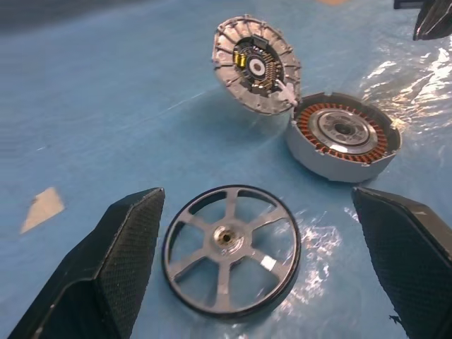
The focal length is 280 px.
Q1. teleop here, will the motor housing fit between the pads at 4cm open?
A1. Nope

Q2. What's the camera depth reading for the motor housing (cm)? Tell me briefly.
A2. I'd estimate 21.8cm.

